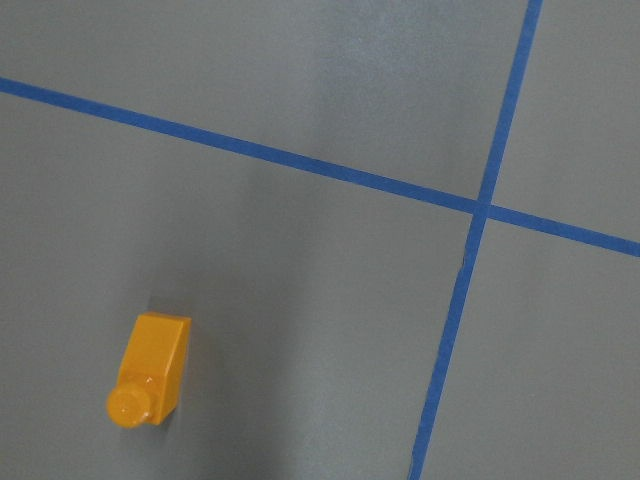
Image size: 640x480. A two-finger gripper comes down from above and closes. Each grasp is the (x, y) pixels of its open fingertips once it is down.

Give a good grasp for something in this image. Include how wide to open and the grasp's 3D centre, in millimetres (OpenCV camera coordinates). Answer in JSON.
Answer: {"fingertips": [[110, 358], [190, 372]], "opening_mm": 53, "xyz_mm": [-112, 83, 303]}

